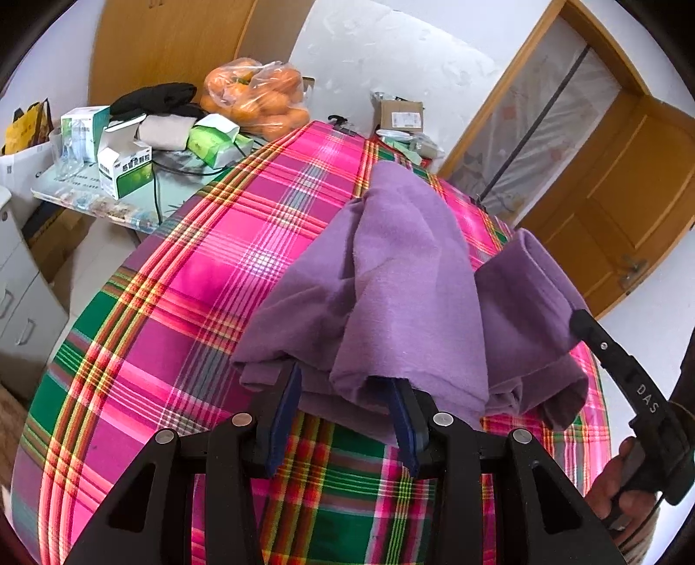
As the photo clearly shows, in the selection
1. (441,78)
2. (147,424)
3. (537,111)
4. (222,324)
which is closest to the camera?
(147,424)

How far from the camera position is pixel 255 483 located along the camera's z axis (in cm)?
11.9

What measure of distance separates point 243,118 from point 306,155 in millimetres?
330

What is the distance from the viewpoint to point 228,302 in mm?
178

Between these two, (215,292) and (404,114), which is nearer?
(215,292)

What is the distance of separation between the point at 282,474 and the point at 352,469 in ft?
0.144

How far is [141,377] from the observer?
0.124 meters

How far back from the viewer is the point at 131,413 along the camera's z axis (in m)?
0.109

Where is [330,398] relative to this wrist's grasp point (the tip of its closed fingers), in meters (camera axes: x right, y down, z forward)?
(-0.008, 0.021, 0.013)

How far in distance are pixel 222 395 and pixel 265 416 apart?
8.3 centimetres

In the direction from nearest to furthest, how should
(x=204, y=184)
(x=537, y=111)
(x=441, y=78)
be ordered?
(x=204, y=184) → (x=441, y=78) → (x=537, y=111)

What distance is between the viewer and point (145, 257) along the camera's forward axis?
16.7 cm

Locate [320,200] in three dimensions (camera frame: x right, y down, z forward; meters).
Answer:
(-0.029, -0.113, 0.289)

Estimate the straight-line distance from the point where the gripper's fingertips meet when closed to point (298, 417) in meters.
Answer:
0.053

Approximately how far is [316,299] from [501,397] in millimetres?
189

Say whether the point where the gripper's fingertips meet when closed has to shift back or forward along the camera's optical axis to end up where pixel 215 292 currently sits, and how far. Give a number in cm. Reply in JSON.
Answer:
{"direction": "forward", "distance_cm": 4.8}

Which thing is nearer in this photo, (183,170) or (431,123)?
(183,170)

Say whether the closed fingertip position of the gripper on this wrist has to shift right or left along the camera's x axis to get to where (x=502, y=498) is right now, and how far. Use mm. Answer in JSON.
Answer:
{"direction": "right", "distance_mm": 46}

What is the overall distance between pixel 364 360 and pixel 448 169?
1.470m

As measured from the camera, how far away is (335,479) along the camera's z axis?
13.7cm

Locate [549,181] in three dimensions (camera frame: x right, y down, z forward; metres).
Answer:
(1.430, -0.829, 1.345)

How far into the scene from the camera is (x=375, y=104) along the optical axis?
3.375 feet

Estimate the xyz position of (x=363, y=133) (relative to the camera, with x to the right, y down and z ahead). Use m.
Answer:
(0.091, -0.854, 1.187)

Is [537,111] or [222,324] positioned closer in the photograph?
[222,324]

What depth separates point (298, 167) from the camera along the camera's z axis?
317mm

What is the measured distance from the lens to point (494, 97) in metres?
0.880

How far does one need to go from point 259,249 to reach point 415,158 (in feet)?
3.352
